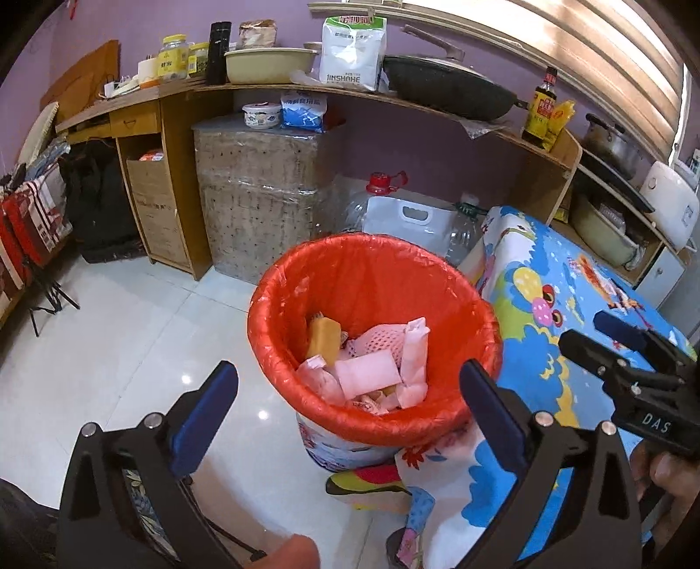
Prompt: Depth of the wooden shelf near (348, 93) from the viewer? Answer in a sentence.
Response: The scene depth at the wooden shelf near (348, 93) is 470 mm.

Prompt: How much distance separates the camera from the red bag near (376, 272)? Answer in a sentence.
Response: The range from the camera to the red bag near (376, 272) is 395 mm.

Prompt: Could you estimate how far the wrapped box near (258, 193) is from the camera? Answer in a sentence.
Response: From where the picture was taken, the wrapped box near (258, 193) is about 679 mm away.

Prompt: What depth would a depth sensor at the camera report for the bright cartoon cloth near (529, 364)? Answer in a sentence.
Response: Along the camera's viewing axis, the bright cartoon cloth near (529, 364) is 241 mm out.

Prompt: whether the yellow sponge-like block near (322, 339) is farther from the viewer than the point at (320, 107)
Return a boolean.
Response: false

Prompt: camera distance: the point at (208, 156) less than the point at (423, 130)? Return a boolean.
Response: true

